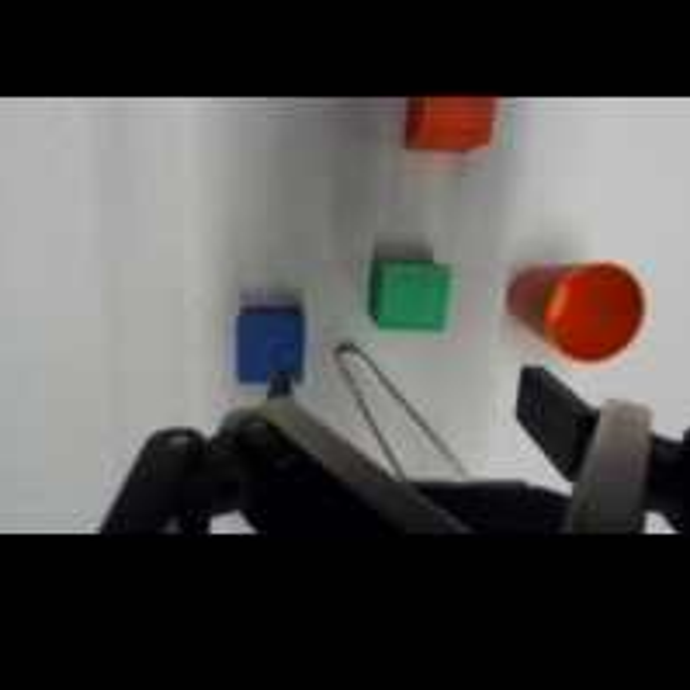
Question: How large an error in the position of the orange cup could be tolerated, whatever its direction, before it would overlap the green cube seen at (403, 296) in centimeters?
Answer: 6.8 cm

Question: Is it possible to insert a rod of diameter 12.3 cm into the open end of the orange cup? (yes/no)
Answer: no

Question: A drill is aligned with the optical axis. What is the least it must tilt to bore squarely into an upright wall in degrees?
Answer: 73 deg

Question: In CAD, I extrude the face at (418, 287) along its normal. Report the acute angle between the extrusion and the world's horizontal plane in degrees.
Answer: 86 deg

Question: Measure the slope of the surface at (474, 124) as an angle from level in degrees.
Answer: 4 deg

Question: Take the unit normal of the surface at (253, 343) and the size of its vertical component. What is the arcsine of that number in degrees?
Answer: 88 deg

